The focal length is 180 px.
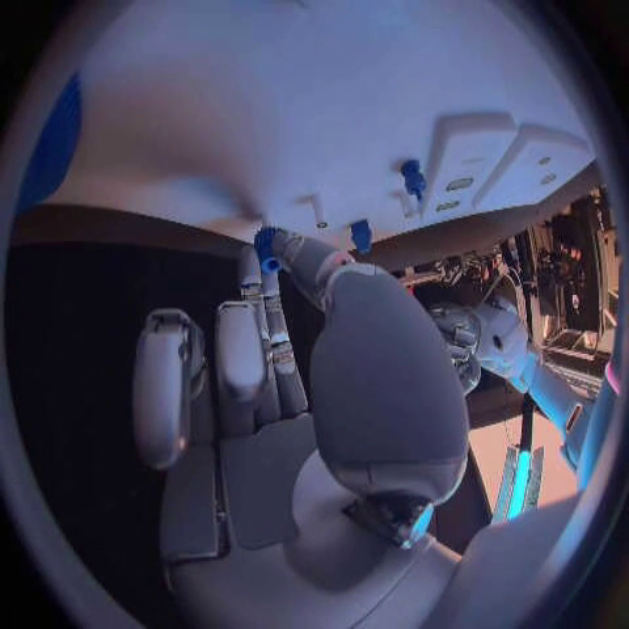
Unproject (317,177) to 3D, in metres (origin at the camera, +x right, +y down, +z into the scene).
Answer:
(0.005, -0.067, 0.095)

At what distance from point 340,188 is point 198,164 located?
87 mm

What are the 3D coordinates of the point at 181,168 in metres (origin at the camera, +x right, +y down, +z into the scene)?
(-0.061, -0.057, 0.061)

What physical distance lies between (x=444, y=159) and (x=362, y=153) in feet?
0.175

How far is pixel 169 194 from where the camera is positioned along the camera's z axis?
7.2 cm

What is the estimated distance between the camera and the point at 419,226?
191 millimetres

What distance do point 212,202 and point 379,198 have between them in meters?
0.123

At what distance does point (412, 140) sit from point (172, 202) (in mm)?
139

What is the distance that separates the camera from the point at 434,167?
82mm

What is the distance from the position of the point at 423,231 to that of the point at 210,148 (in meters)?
0.263

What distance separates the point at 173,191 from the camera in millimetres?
71

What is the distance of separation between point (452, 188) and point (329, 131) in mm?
113

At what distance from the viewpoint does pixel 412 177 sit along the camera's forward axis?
0.089m

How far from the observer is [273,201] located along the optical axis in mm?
108

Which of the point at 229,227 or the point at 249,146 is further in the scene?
the point at 229,227

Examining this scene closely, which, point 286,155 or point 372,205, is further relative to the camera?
point 372,205

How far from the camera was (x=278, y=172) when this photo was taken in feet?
0.280

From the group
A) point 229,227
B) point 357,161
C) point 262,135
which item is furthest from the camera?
point 229,227

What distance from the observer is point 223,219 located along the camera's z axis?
0.111m

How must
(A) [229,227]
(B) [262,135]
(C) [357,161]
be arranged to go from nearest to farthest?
(B) [262,135] < (C) [357,161] < (A) [229,227]

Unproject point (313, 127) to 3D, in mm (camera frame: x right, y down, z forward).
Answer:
(2, -67, 62)

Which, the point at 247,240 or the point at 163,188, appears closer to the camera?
the point at 163,188

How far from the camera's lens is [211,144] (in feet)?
0.186
